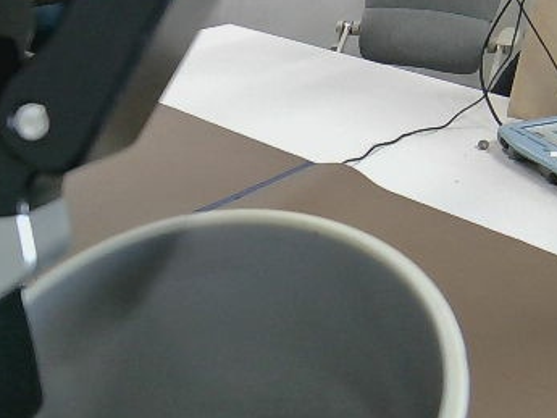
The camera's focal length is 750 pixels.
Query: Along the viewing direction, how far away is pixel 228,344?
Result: around 16.9cm
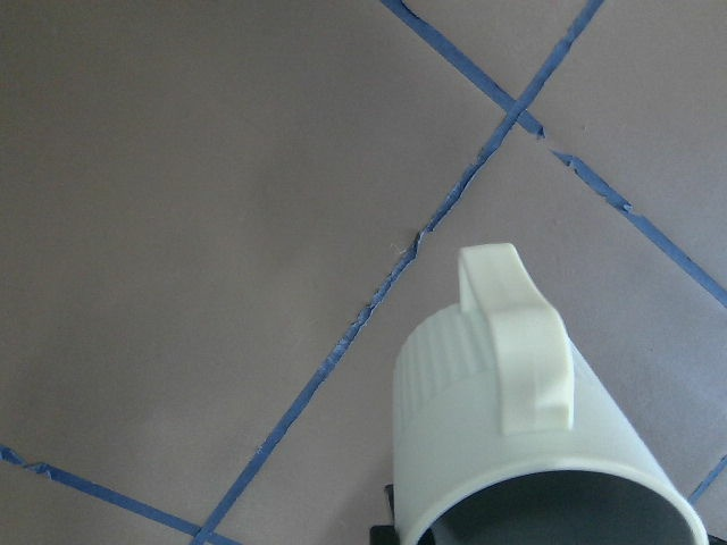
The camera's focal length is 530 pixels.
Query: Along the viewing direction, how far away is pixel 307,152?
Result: around 34.6cm
